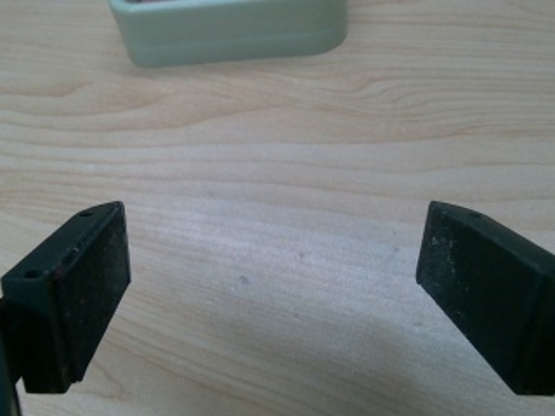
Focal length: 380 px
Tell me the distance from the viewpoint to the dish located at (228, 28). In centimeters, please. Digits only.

18.4

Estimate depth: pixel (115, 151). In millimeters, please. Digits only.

172

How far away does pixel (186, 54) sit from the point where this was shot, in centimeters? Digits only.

19.6

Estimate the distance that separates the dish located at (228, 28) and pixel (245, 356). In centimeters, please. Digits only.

15.1

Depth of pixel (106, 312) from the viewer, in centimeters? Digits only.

8.1

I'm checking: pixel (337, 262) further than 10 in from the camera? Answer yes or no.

No

